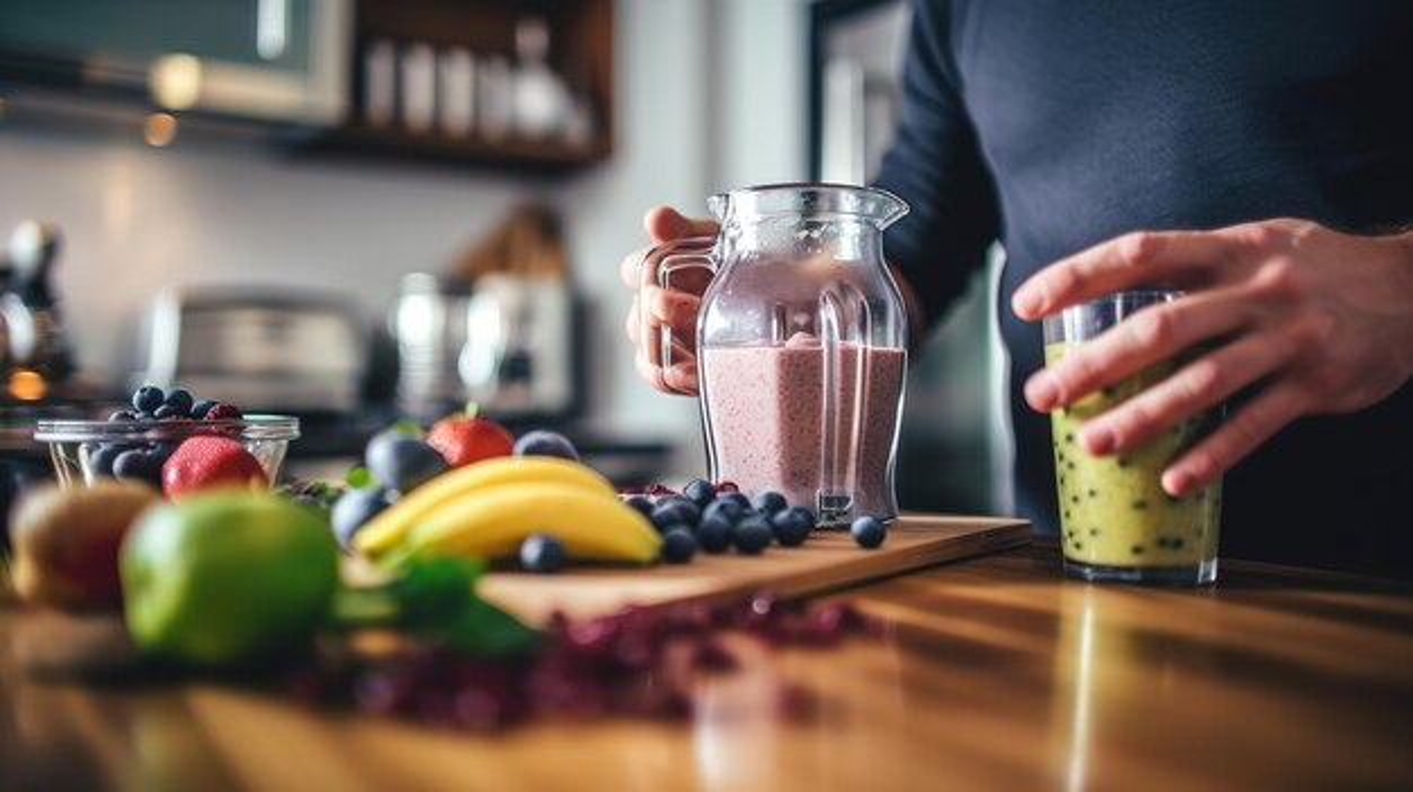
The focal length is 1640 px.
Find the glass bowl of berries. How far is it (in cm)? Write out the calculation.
Location: (170, 443)
Endpoints: (34, 438), (299, 434)
Size in pixels = √((299 - 34)² + (438 - 434)²) = 265 px
True size ≈ 14.2 cm
Depth = focal length · true size / size in pixels = 1640 · 14.2 / 265 = 87.9 cm
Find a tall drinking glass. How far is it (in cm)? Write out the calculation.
Location: (1129, 479)
Endpoints: (1091, 303), (1152, 581)
Size in pixels = √((1152 - 1091)² + (581 - 303)²) = 285 px
True size ≈ 13.8 cm
Depth = focal length · true size / size in pixels = 1640 · 13.8 / 285 = 79.4 cm
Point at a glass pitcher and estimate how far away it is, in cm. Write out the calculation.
Location: (788, 344)
Endpoints: (752, 190), (834, 524)
Size in pixels = √((834 - 752)² + (524 - 190)²) = 344 px
True size ≈ 20.1 cm
Depth = focal length · true size / size in pixels = 1640 · 20.1 / 344 = 95.8 cm
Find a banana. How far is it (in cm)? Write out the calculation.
Location: (466, 486)
Endpoints: (355, 535), (592, 468)
Size in pixels = √((592 - 355)² + (535 - 468)²) = 246 px
True size ≈ 11.2 cm
Depth = focal length · true size / size in pixels = 1640 · 11.2 / 246 = 74.7 cm
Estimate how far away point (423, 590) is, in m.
0.64
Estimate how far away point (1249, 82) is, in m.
1.07
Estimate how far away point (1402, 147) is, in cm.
104.2
